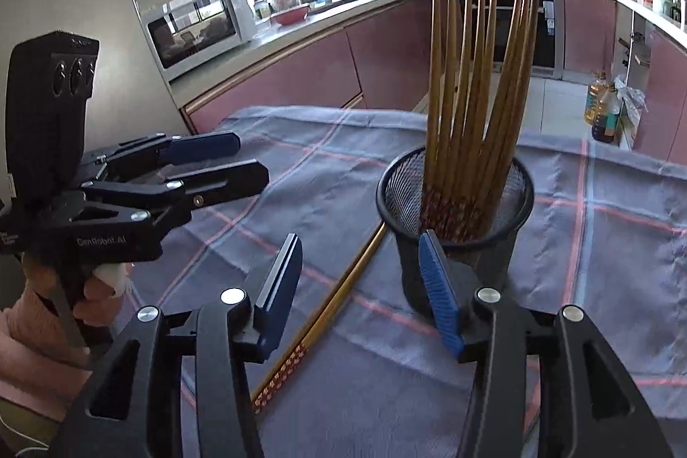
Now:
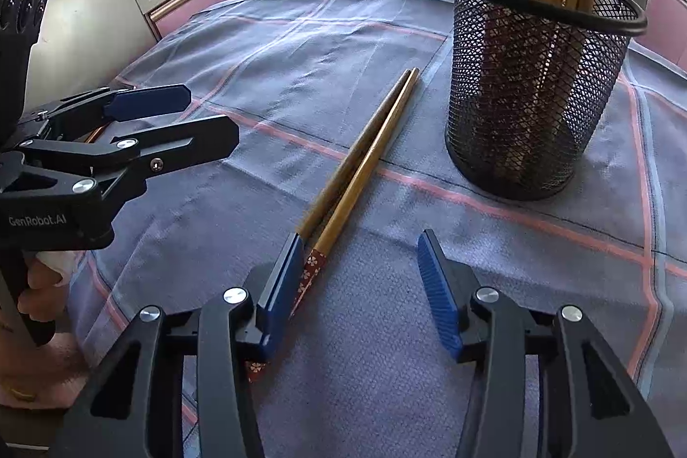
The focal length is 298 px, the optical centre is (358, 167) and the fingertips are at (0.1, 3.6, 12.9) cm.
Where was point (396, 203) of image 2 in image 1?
[361, 319]
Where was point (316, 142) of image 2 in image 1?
[314, 271]
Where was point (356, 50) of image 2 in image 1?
[351, 188]
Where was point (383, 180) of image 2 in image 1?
[354, 302]
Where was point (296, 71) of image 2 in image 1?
[305, 205]
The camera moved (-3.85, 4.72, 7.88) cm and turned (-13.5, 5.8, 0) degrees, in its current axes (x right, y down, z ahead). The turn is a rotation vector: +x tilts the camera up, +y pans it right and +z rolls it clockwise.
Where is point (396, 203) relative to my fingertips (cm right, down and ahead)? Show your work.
Match in image 1: (361, 319)
Lens distortion: large, but it mostly cancels out here
Without the rotation = (361, 319) rotated by (13.5, -5.8, 0) degrees = (332, 239)
Shift in x = 332 - 396 = -64 px
Pixels from centre = 332 - 358 = -26 px
Depth = (focal length · move right - pixels from centre · move ahead) / shift = (298 · (-3.85) - (-26) · 7.88) / (-64) = (-1147.3 - (-204.88)) / (-64) = -942.42 / (-64) = 14.7 cm
Right of the camera = (x - centre x) · depth / focal length = (396 - 358) · 14.7 / 298 = 1.9 cm
Down from the camera = (y - centre y) · depth / focal length = (203 - 167) · 14.7 / 298 = 1.8 cm
Offset = (right, down, depth) - fingertips = (1.9, 1.8, 14.7) - (0.1, 3.6, 12.9) = (1.8, -1.8, 1.8) cm
Is that point where the fingertips would close? no
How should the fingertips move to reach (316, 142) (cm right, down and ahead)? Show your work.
Match in image 1: (314, 271)
Lens distortion: too large to triangulate
Estimated depth ≈ 17.8 cm
Right of the camera = (x - centre x) · depth / focal length = (316 - 358) · 17.8 / 298 = -2.5 cm
Down from the camera = (y - centre y) · depth / focal length = (142 - 167) · 17.8 / 298 = -1.5 cm
Offset = (right, down, depth) - fingertips = (-2.5, -1.5, 17.8) - (0.1, 3.6, 12.9) = (-2.6, -5.1, 4.9) cm
Is that point where the fingertips would close? no
